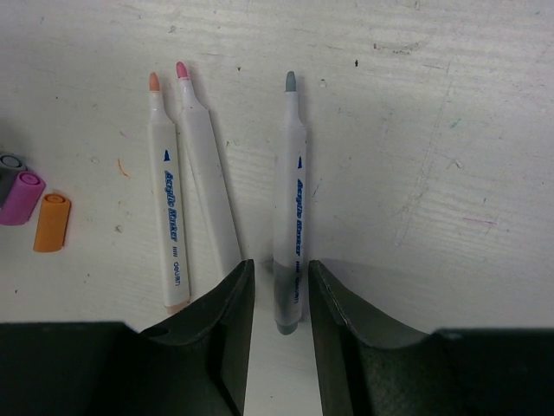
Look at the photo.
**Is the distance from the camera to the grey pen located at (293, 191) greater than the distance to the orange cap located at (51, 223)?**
No.

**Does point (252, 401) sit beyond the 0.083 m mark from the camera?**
Yes.

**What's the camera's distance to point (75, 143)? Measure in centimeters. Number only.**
16

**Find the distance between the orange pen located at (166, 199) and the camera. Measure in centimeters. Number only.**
15

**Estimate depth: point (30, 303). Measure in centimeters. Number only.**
21

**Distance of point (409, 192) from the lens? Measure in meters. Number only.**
0.13

